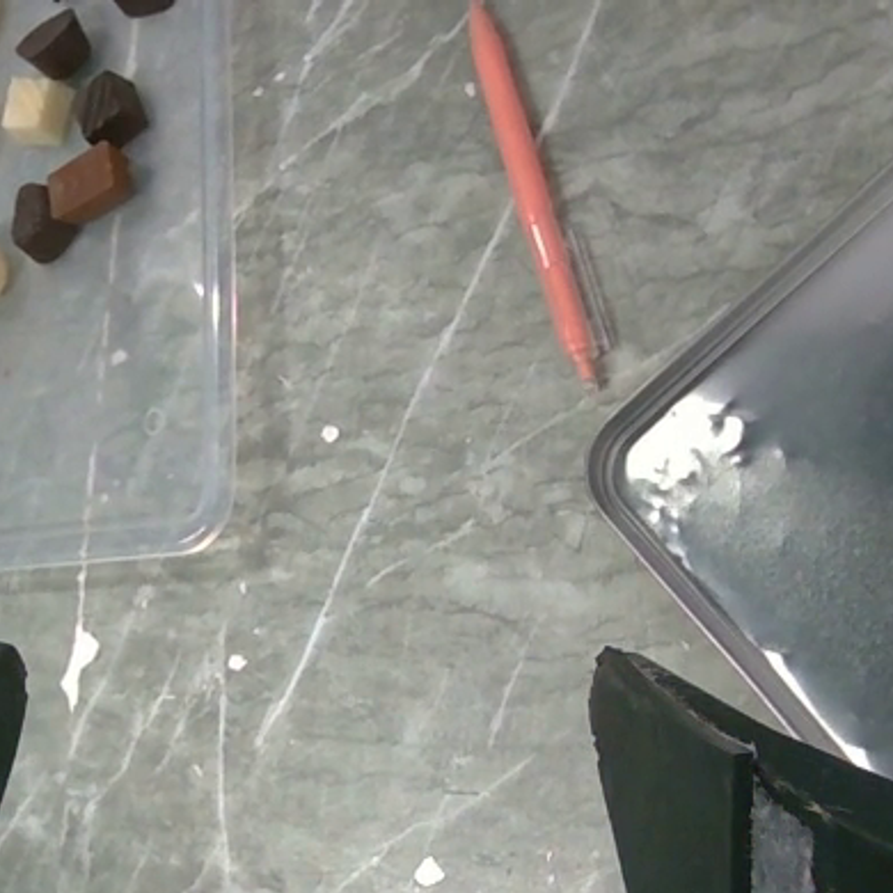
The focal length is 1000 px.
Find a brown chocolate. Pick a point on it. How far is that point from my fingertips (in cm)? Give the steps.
Where the fingertips would meet: pixel (304, 670), depth ≈ 14.9 cm
Brown chocolate: pixel (92, 184), depth ≈ 41.1 cm
Forward = object depth − fingertip depth = 41.1 − 14.9 = 26.2 cm
Right of the fingertips ≈ -9.8 cm
Down from the fingertips ≈ -16.8 cm
Total distance = √(forward² + right² + down²) = √(26.2² + (-9.8)² + (-16.8)²) = 32.6 cm
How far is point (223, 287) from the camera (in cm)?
39.8
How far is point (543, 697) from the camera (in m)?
0.324
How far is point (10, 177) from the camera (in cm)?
46.4
